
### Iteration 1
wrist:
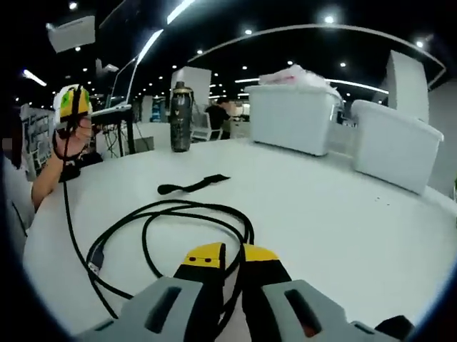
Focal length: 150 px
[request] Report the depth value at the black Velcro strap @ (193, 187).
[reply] 25 cm
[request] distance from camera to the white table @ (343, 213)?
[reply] 19 cm
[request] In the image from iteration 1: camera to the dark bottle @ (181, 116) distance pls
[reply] 44 cm

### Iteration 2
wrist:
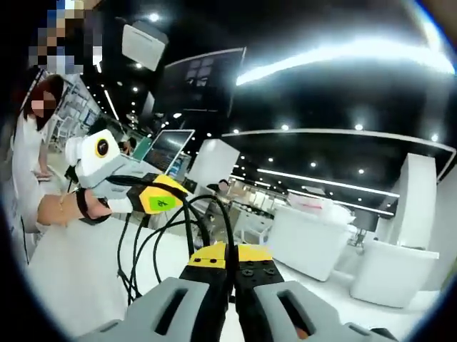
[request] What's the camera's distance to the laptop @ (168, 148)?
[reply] 65 cm

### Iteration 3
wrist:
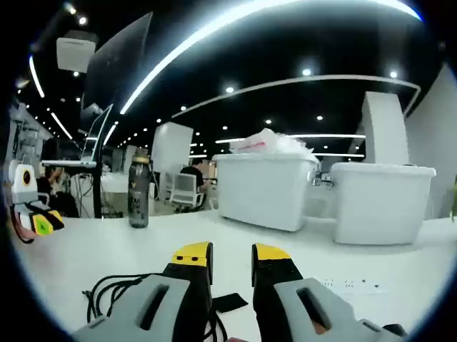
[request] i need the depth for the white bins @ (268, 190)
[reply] 52 cm
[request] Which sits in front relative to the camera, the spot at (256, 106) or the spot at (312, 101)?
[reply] the spot at (312, 101)
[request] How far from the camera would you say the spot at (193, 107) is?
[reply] 387 cm
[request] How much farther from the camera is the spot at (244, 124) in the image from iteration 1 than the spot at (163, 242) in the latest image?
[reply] 252 cm
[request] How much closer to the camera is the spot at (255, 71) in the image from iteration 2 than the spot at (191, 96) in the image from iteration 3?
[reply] 171 cm
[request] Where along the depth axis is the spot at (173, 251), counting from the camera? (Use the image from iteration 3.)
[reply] 29 cm
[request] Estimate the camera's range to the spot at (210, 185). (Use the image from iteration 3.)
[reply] 312 cm
